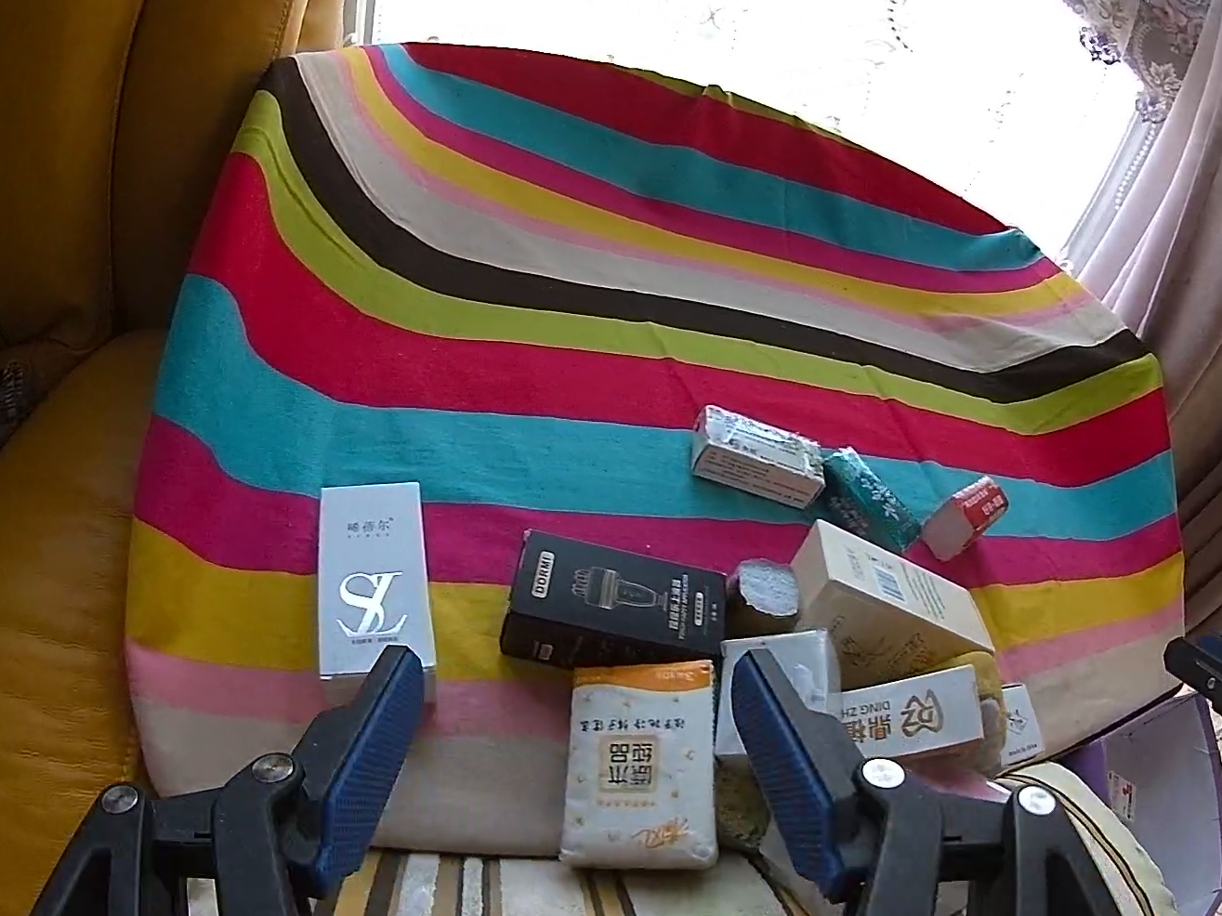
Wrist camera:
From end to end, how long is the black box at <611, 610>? 3.2 inches or so.
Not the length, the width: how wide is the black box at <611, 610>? roughly 1.7 inches
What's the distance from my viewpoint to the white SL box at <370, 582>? About 7.7 inches from the camera.
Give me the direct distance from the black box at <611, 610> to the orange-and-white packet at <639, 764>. Around 2.2 inches, point to point.
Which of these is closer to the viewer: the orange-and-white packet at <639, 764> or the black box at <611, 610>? The orange-and-white packet is closer.
